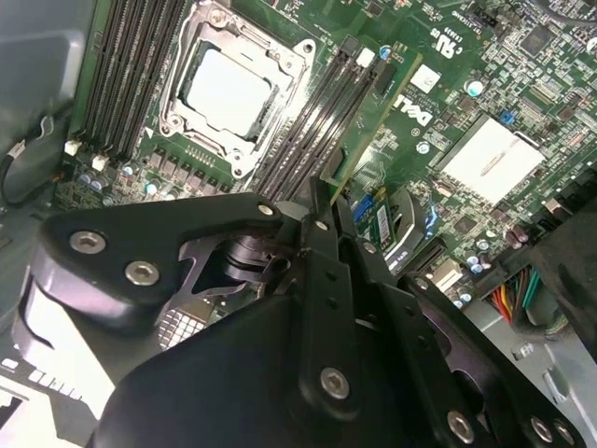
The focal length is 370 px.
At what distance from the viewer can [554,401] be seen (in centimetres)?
20.2

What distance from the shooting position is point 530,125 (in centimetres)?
21.8

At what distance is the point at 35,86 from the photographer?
0.697ft

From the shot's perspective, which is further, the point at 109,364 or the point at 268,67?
the point at 268,67

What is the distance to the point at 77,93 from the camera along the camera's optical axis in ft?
0.798

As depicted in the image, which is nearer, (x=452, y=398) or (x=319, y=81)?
(x=452, y=398)

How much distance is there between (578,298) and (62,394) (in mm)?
287

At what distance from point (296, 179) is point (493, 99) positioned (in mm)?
130

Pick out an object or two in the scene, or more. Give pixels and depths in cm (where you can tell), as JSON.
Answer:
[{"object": "ram", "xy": [367, 122]}, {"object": "socket", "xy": [228, 90], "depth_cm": 22.2}]

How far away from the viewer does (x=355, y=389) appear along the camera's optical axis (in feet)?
0.211

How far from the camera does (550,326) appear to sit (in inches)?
8.24

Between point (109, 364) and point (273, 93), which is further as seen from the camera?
point (273, 93)

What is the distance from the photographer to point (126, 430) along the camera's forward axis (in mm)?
50

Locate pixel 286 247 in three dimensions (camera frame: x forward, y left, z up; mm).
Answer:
(120, 3, -8)

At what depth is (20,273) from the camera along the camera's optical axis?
22.9 cm

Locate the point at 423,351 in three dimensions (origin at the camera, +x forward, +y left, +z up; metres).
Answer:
(0.080, -0.028, -0.028)

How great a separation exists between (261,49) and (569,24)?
16.3 cm

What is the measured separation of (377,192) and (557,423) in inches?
7.06
